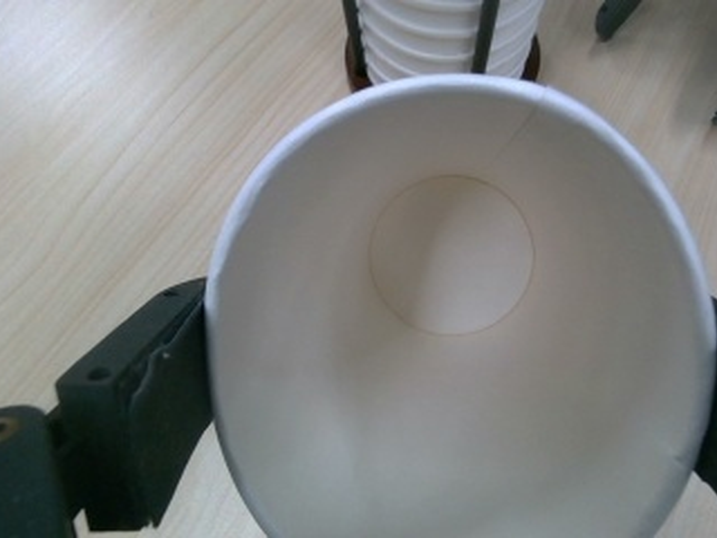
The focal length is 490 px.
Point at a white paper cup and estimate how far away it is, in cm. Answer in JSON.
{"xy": [460, 328], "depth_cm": 14.0}
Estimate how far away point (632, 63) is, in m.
0.275
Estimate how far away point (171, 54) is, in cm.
28.3
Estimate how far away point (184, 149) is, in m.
0.261
